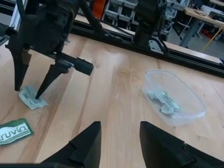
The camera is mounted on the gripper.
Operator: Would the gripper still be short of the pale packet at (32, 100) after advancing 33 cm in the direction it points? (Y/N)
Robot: N
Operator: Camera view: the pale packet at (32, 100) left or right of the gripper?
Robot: The answer is left.
